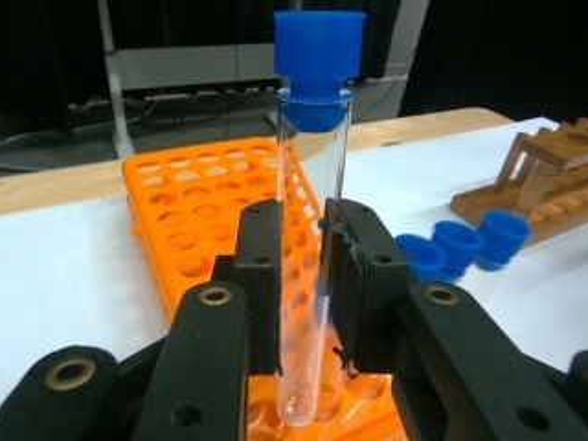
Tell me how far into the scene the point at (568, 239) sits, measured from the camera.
Close to 355 millimetres.

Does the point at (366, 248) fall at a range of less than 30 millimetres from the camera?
No.

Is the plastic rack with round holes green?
No, it's orange

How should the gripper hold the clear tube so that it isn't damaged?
Gently, without squeezing hard

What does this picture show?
A black gripper holds a clear test tube with a blue stopper above an orange rack, with more blue stoppers and a wooden rack on a white surface nearby.

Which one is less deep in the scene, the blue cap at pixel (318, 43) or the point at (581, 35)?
Looks like the blue cap at pixel (318, 43).

